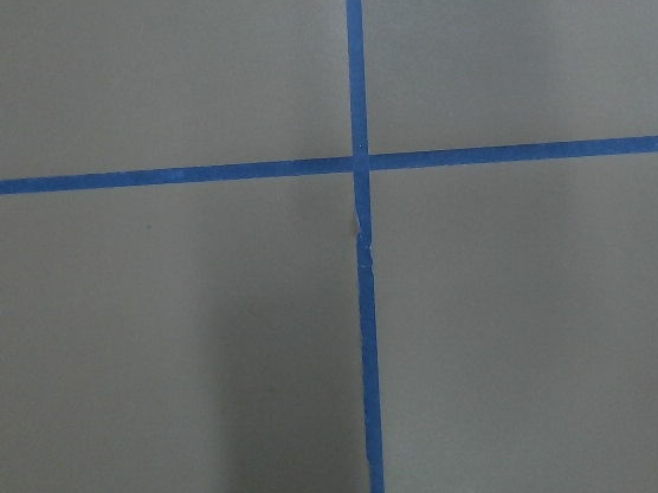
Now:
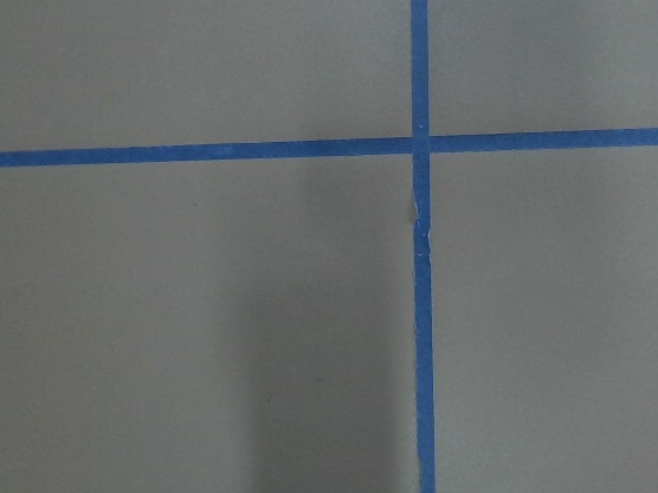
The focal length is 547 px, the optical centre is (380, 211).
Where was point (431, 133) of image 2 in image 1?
[370, 152]
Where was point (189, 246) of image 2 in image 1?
[144, 266]
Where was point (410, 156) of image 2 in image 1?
[351, 174]
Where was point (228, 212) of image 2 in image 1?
[181, 232]
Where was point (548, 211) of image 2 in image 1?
[480, 221]
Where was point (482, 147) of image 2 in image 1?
[417, 164]
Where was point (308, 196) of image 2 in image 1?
[256, 215]
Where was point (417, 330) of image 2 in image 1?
[362, 338]
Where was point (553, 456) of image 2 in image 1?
[494, 452]
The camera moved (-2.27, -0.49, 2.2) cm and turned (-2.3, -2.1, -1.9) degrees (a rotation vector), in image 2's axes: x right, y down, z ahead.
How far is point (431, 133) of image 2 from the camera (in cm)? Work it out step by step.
In image 1: (370, 152)
Lens distortion: small
Without the rotation = (370, 152) rotated by (2.3, 2.1, 1.9) degrees = (392, 130)
Parallax in x = 392 - 431 = -39 px
Pixels from centre = 392 - 380 = 12 px
Depth = (focal length * move right - pixels from centre * move ahead) / parallax = (547 * (-2.27) - 12 * 2.2) / (-39) = (-1241.69 - 26.4) / (-39) = -1268.09 / (-39) = 32.5 cm
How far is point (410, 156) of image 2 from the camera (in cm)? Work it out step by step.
In image 1: (351, 174)
Lens distortion: small
Without the rotation = (351, 174) rotated by (2.3, 2.1, 1.9) degrees = (373, 151)
Parallax in x = 373 - 410 = -37 px
Pixels from centre = 373 - 380 = -7 px
Depth = (focal length * move right - pixels from centre * move ahead) / parallax = (547 * (-2.27) - (-7) * 2.2) / (-37) = (-1241.69 - (-15.4)) / (-37) = -1226.29 / (-37) = 33.1 cm
